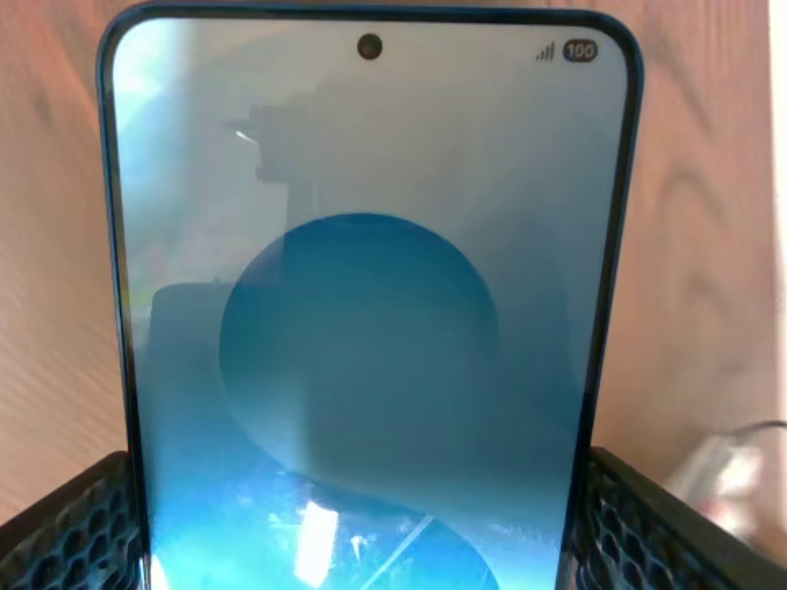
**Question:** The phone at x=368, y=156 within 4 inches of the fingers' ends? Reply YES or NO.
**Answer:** YES

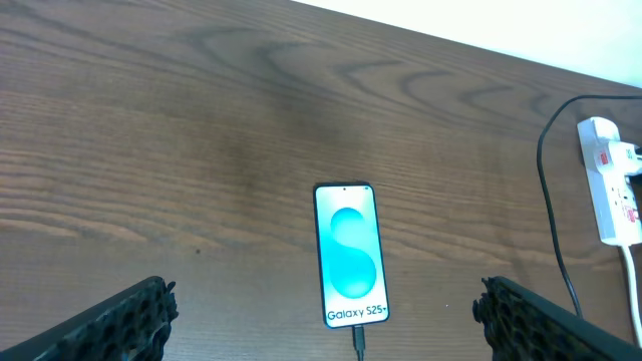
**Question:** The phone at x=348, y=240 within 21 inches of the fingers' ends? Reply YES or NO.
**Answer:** YES

